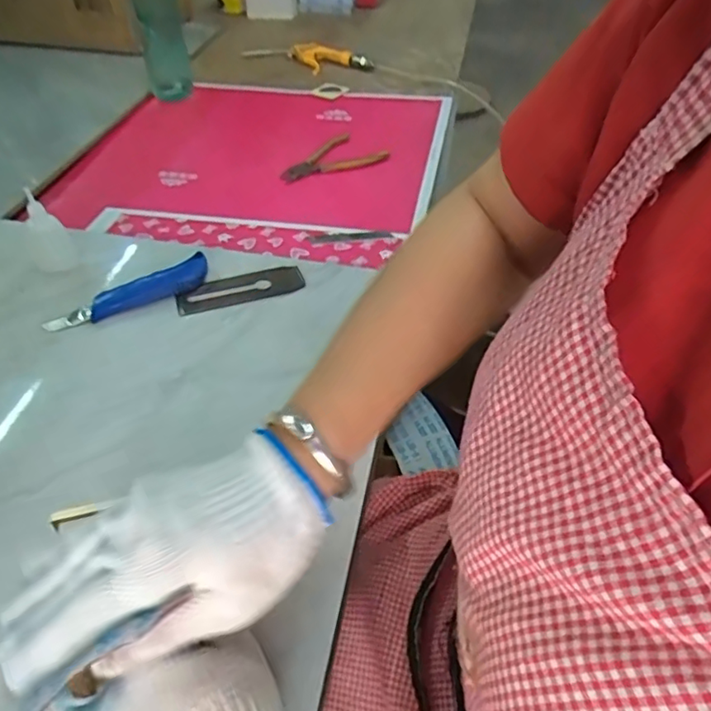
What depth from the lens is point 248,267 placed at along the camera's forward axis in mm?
635

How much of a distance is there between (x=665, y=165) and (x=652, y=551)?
0.126 meters

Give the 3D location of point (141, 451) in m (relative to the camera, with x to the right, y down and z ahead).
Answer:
(-0.175, 0.078, 0.466)

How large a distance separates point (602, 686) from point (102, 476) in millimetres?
391

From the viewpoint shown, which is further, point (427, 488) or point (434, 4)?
point (434, 4)

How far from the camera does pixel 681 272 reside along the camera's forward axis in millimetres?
175

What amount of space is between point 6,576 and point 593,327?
40.3cm

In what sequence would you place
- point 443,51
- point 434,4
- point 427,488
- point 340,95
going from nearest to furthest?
point 427,488 < point 340,95 < point 443,51 < point 434,4

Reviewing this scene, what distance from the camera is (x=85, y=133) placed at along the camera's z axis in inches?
40.55

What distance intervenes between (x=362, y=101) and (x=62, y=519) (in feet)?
2.730

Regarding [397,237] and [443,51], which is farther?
[443,51]

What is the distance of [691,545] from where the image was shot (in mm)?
141

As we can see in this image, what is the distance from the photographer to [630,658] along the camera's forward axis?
0.149 m

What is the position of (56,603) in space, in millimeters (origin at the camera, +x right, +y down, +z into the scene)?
(-143, 118, 270)

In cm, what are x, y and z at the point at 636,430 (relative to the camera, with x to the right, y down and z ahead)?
(7.2, 1.9, 15.6)

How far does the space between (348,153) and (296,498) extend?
661 mm

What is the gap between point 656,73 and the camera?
0.220m

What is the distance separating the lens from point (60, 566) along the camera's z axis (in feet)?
0.958

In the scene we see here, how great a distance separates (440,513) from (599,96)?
1.023 ft

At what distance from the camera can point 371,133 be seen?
0.875 meters

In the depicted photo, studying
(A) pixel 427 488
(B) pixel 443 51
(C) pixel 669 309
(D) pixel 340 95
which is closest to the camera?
(C) pixel 669 309

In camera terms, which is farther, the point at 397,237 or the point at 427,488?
the point at 397,237

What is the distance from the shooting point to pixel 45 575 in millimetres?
295
